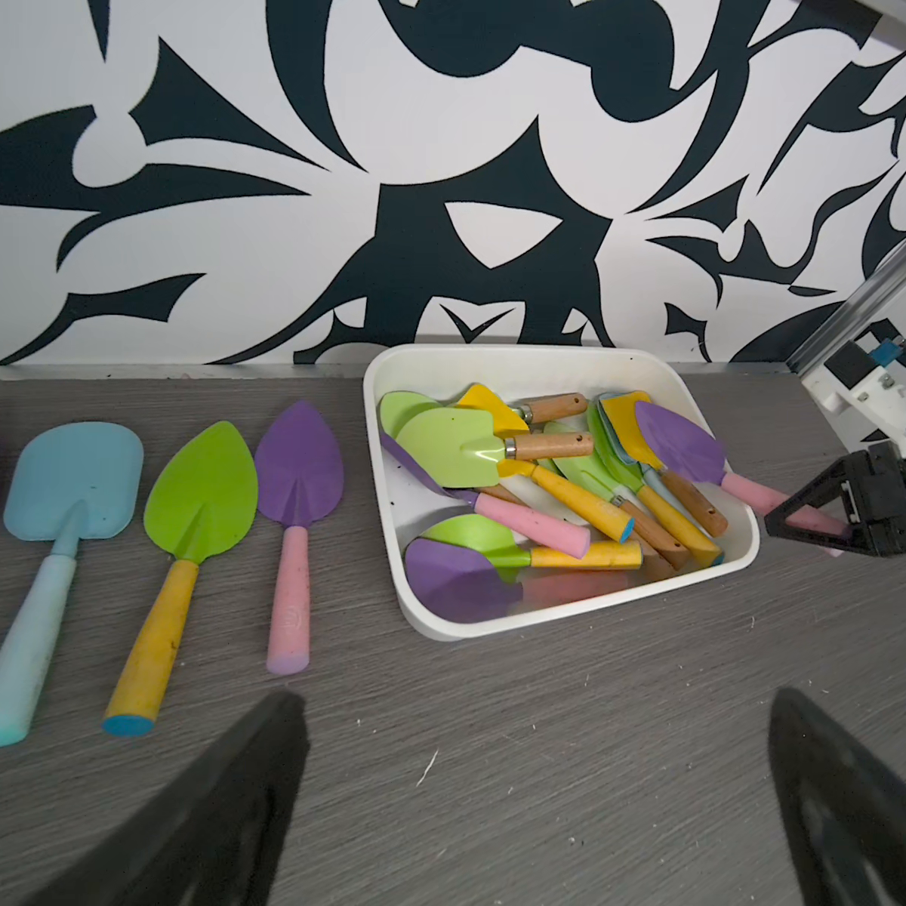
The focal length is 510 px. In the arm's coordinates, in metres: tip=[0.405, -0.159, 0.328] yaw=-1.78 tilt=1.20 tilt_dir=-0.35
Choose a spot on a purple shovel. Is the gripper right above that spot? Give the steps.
Purple shovel: at (296, 457)
Going straight down, the gripper lands at: (357, 847)
Gap right in the picture ≈ -0.103 m
Gap up in the picture ≈ 0.246 m
Picture right, in the arm's axes = (cos(yaw), sin(yaw)) = (cos(-1.78), sin(-1.78)) = (-0.208, -0.978)
Picture up, in the arm's axes = (-sin(yaw), cos(yaw)) = (0.978, -0.208)
Move = gap right * picture right + gap up * picture up = -0.103 * (-0.208, -0.978) + 0.246 * (0.978, -0.208) = (0.262, 0.050) m
New position = tip + move = (0.405, -0.159) + (0.262, 0.050) = (0.667, -0.109) m
Length of the move = sqrt(0.262^2 + 0.050^2) = 0.267 m
Lined up (within 0.02 m)? 0.267 >= 0.02, so no
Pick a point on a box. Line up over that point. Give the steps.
Box: at (522, 372)
Going straight down, the gripper lands at: (357, 847)
Gap right in the picture ≈ 0.087 m
Gap up in the picture ≈ 0.370 m
Picture right, in the arm's axes = (cos(yaw), sin(yaw)) = (cos(-1.78), sin(-1.78)) = (-0.208, -0.978)
Picture up, in the arm's axes = (-sin(yaw), cos(yaw)) = (0.978, -0.208)
Move = gap right * picture right + gap up * picture up = 0.087 * (-0.208, -0.978) + 0.370 * (0.978, -0.208) = (0.344, -0.162) m
New position = tip + move = (0.405, -0.159) + (0.344, -0.162) = (0.749, -0.321) m
Length of the move = sqrt(0.344^2 + (-0.162)^2) = 0.380 m
Lined up to begin with (within 0.02 m)? 0.380 >= 0.02, so no
